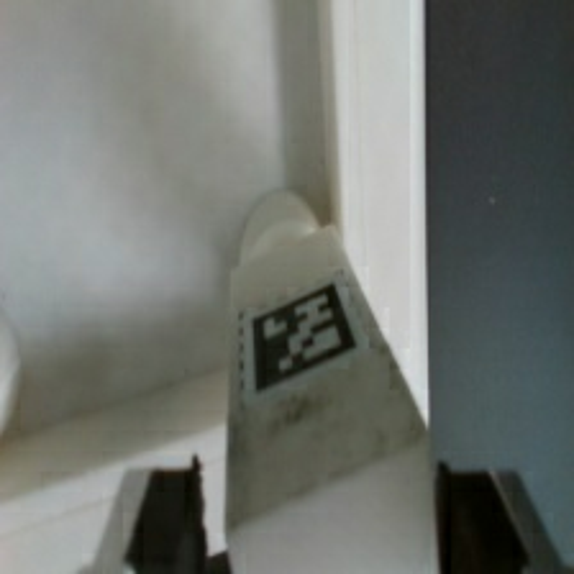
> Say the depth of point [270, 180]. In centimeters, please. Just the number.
14.9
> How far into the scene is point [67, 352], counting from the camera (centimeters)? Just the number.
15.1
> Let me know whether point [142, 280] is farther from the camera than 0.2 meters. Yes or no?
no
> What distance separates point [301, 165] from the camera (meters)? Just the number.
0.149
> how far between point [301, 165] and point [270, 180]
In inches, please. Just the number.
0.5
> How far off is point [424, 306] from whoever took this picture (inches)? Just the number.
5.4
